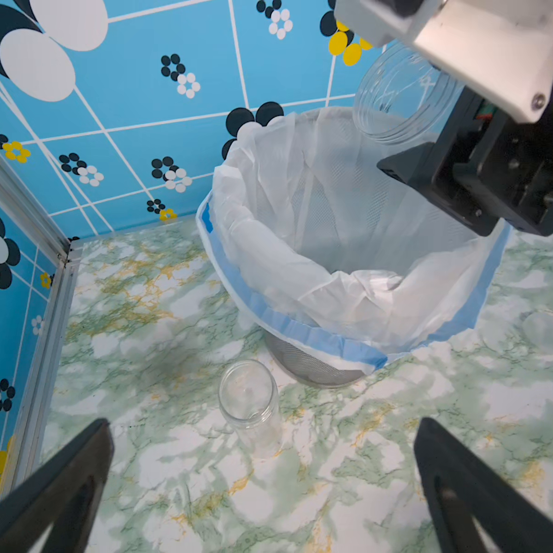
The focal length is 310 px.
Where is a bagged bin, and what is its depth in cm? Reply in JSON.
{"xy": [387, 302], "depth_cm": 21.6}
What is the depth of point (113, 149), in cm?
56.4
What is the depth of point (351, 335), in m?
0.254
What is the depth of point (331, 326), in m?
0.241
